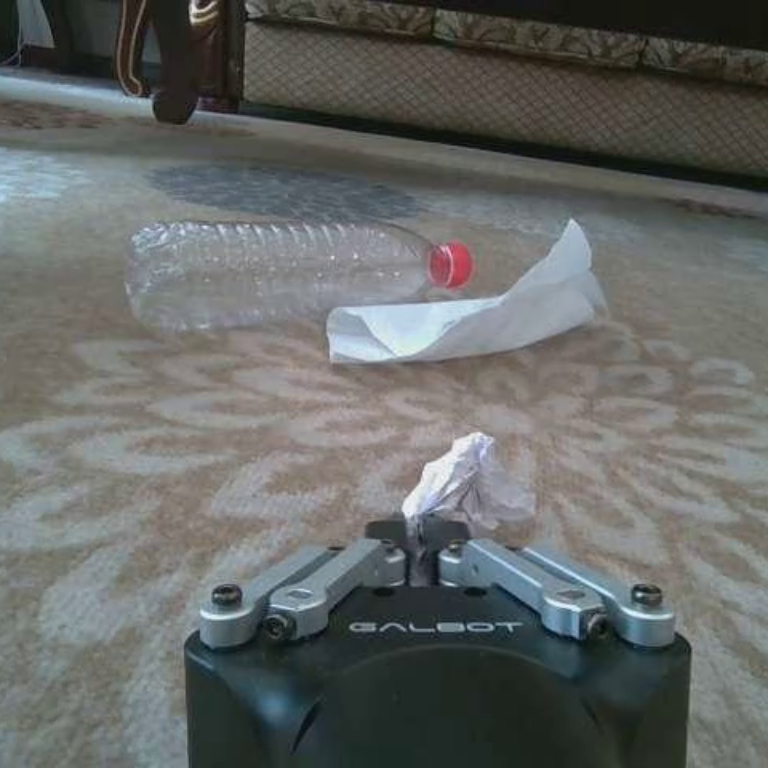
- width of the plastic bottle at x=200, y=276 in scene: 59 mm
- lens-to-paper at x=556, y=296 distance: 397 mm
